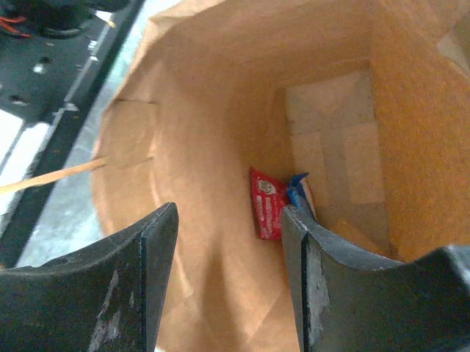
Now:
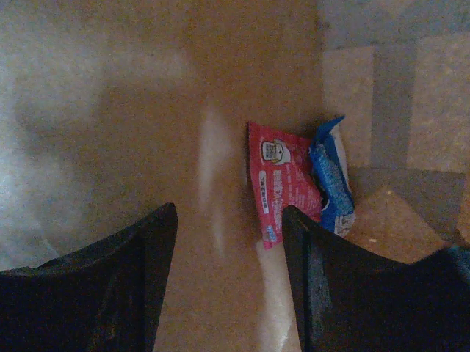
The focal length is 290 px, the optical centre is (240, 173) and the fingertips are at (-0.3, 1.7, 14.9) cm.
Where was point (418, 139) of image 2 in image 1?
[353, 184]
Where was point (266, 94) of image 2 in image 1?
[260, 155]
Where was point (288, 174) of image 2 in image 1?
[274, 200]
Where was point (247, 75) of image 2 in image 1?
[249, 143]
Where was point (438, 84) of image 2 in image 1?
[358, 151]
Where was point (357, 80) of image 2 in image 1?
[313, 151]
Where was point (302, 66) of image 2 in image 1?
[280, 143]
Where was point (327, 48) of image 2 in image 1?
[293, 133]
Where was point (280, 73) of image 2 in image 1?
[267, 145]
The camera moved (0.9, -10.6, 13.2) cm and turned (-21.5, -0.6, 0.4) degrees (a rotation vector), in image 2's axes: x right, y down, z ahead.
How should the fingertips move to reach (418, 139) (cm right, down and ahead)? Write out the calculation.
In image 1: (353, 184)
Lens distortion: small
Corrected for the turn = (353, 184) rotated by (21.5, 0.6, -0.4) degrees = (363, 70)
Parallax in y = 70 − 139 = -69 px
Pixels from centre = 70 − 173 = -103 px
Depth = (focal length × move down − pixels from centre × move ahead) ÷ parallax = (290 × (-10.6) − (-103) × 13.2) ÷ (-69) = (-3074 − (-1359.6)) ÷ (-69) = -1714.4 ÷ (-69) = 24.8 cm
Right of the camera ≈ 15.4 cm
Down from the camera ≈ -3.0 cm
Offset = (right, down, depth) − fingertips = (15.4, -3.0, 24.8) − (-0.3, 1.7, 14.9) = (15.7, -4.7, 9.9) cm
Between the fingers? no
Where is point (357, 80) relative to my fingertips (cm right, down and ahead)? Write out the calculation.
In image 1: (313, 151)
Lens distortion: small
Corrected for the turn = (313, 151) rotated by (21.5, 0.6, -0.4) degrees = (324, 32)
Parallax in y = 32 − 80 = -48 px
Pixels from centre = 32 − 173 = -141 px
Depth = (focal length × move down − pixels from centre × move ahead) ÷ parallax = (290 × (-10.6) − (-141) × 13.2) ÷ (-48) = (-3074 − (-1861.2)) ÷ (-48) = -1212.8 ÷ (-48) = 25.3 cm
Right of the camera = (x − centre x) × depth ÷ focal length = (357 − 240) × 25.3 ÷ 290 = 10.2 cm
Down from the camera = (y − centre y) × depth ÷ focal length = (80 − 173) × 25.3 ÷ 290 = -8.1 cm
Offset = (right, down, depth) − fingertips = (10.2, -8.1, 25.3) − (-0.3, 1.7, 14.9) = (10.5, -9.8, 10.4) cm
Between the fingers? no
